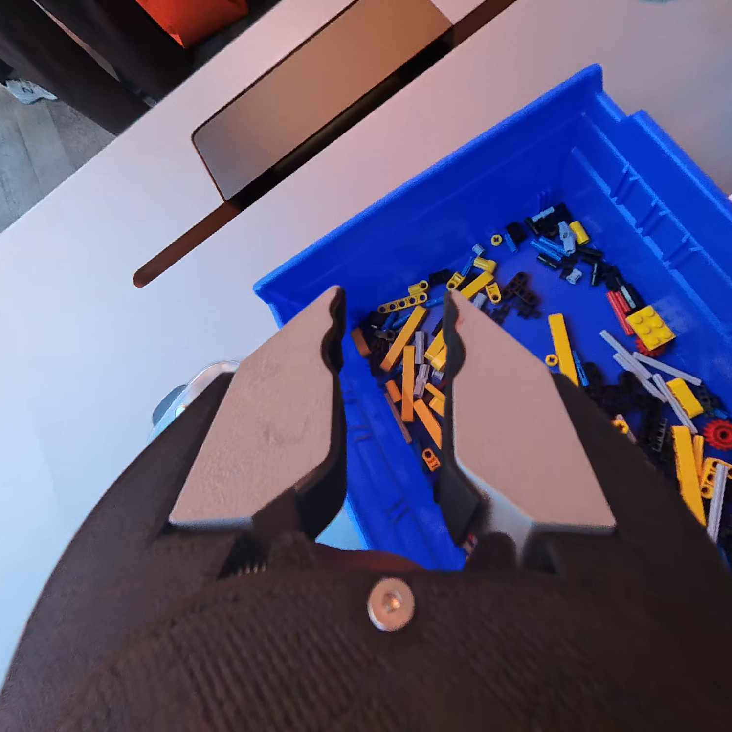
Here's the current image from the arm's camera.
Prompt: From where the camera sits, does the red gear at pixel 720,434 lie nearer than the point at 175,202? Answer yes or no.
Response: Yes.

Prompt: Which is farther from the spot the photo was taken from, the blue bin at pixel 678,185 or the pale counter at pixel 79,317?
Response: Looks like the pale counter.

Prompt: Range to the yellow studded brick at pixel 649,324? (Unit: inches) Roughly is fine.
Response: I'd estimate 9 in.

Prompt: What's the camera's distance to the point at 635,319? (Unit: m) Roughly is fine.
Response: Roughly 0.23 m.

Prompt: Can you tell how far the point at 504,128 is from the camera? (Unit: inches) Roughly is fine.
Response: It's about 7 in away.

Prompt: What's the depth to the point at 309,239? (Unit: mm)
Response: About 334 mm.

